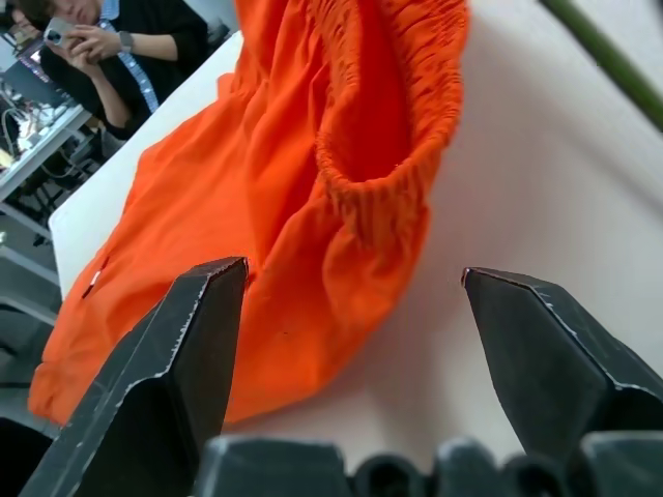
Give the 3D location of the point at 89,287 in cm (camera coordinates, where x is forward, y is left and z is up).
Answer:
(28.7, 17.0, -3.1)

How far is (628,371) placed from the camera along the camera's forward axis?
2.29 inches

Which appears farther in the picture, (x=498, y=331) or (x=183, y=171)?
(x=183, y=171)

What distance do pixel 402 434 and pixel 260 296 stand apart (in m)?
0.067

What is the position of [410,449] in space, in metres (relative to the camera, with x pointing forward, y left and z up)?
(0.128, -0.026, -0.065)

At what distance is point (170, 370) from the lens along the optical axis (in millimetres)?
58

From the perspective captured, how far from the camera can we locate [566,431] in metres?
0.065

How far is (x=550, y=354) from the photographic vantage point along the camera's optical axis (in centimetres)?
6.8

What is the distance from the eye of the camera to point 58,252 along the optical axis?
0.439 m

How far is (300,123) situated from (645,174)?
151 millimetres

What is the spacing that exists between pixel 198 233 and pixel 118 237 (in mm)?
96

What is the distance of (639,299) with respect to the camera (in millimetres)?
120

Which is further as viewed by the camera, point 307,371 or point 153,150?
point 153,150

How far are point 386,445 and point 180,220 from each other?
210 mm

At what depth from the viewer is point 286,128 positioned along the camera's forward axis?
0.719 feet

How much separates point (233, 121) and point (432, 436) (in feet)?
0.915

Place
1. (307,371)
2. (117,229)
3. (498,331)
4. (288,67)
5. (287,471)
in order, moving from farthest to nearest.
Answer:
(117,229), (288,67), (307,371), (498,331), (287,471)

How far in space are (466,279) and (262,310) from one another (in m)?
0.076

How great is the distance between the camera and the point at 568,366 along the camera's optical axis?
6.4cm

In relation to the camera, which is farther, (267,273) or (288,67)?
(288,67)

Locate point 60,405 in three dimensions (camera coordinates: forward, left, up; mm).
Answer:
(237, 159, -95)

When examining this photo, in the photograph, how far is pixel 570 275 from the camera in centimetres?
13.4

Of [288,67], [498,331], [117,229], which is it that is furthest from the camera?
[117,229]
